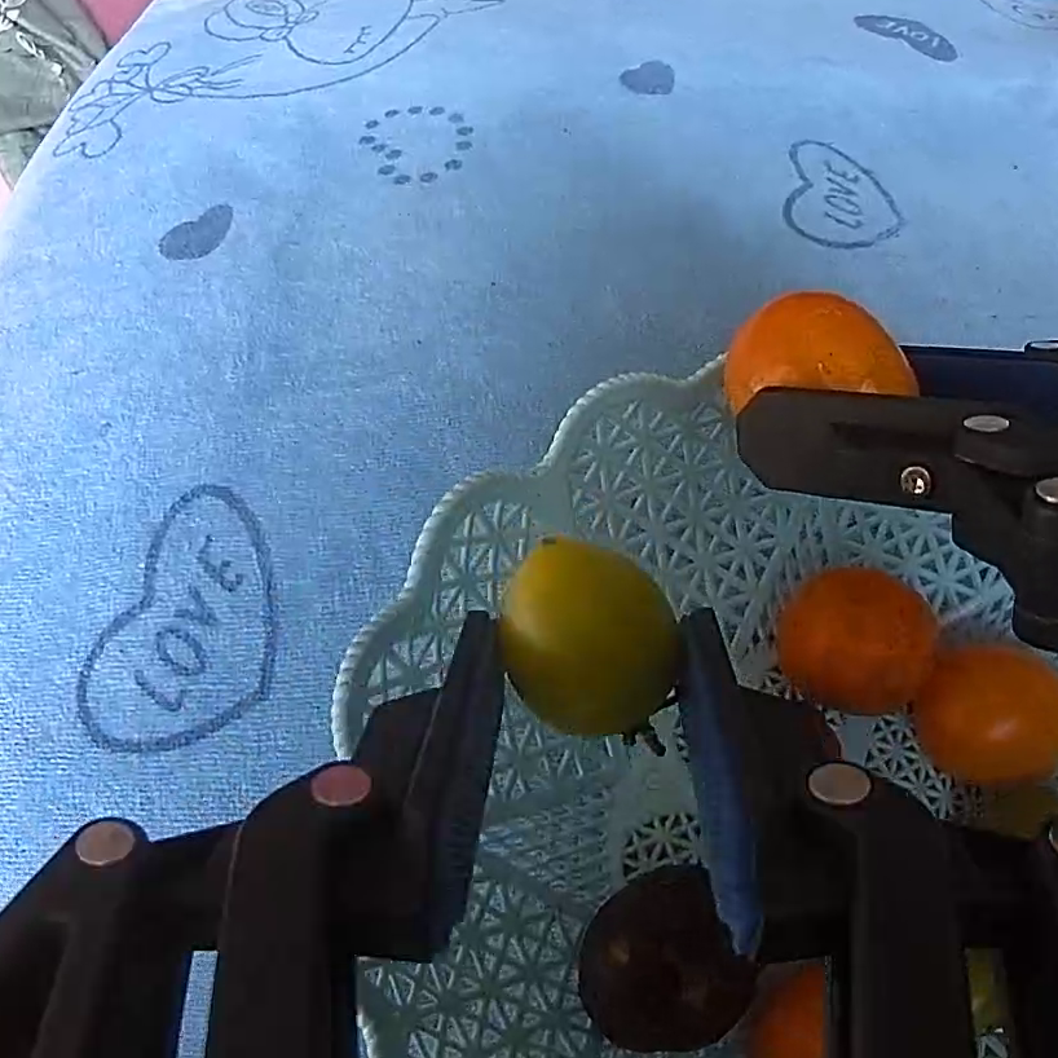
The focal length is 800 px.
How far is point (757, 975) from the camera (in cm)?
13.2
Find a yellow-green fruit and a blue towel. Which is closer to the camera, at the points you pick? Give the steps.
Yellow-green fruit: pixel (586, 630), depth ≈ 11.0 cm
Blue towel: pixel (327, 245), depth ≈ 29.0 cm
Compare the depths: 11.0 < 29.0
Answer: yellow-green fruit
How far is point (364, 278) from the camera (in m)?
0.278
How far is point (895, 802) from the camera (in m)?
0.074
